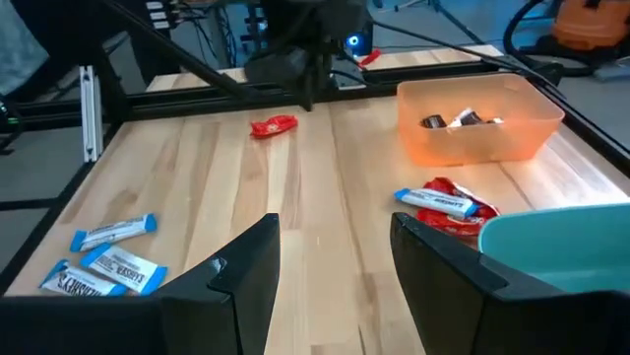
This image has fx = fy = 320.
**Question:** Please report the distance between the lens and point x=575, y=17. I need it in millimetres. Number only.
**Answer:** 2247

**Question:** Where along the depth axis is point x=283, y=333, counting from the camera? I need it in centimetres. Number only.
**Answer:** 28

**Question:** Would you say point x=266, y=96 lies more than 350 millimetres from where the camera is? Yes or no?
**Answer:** Yes

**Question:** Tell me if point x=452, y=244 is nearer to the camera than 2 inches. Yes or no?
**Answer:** No

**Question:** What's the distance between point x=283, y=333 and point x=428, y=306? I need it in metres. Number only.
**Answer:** 0.23

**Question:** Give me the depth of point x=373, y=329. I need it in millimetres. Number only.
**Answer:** 280

